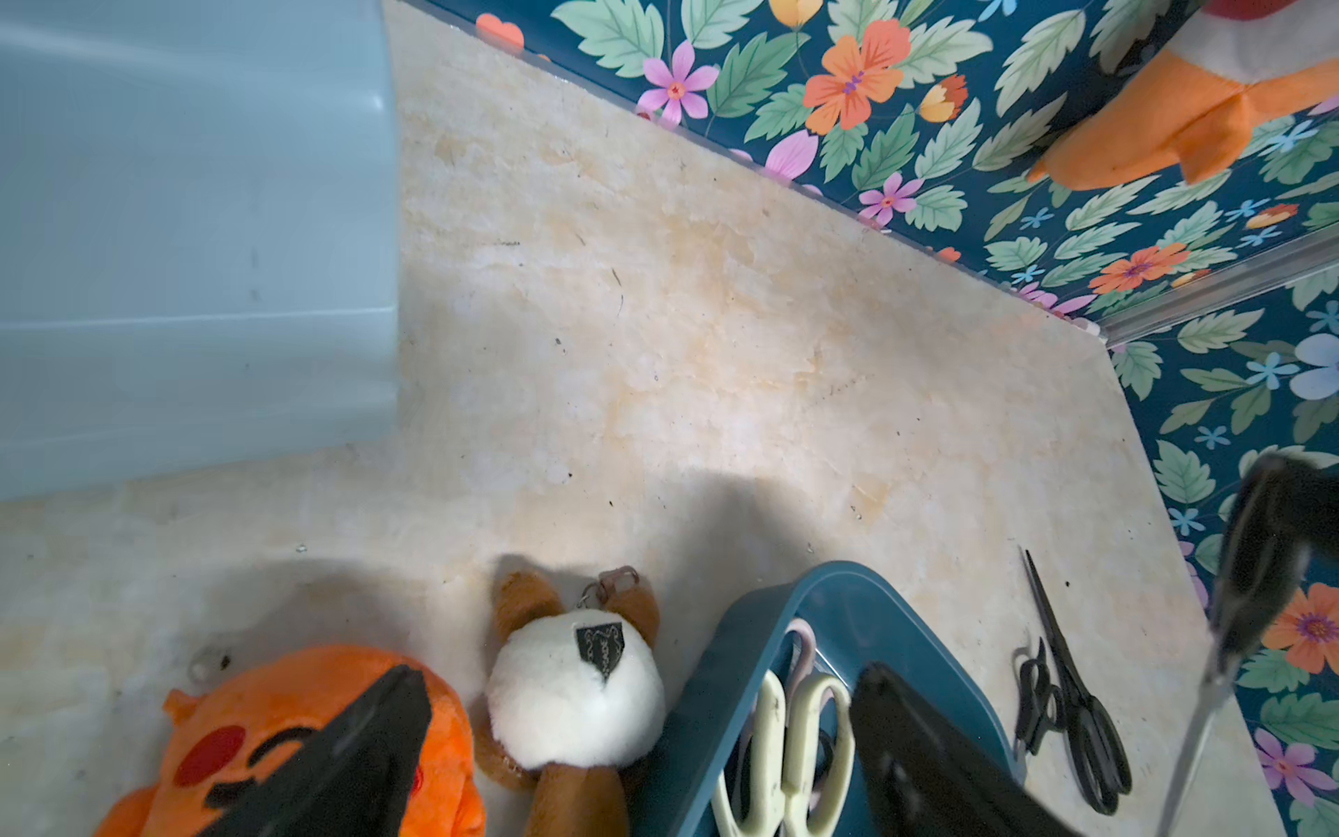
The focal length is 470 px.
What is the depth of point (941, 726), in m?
0.077
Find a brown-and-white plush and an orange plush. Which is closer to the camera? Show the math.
Brown-and-white plush: pixel (574, 692), depth ~ 17.2 cm
Orange plush: pixel (239, 730), depth ~ 12.5 cm
Depths: 12.5 < 17.2
Answer: orange plush
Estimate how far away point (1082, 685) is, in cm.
37.6
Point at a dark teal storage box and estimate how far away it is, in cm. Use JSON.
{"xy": [867, 626], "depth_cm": 24.2}
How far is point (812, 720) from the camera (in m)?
0.218
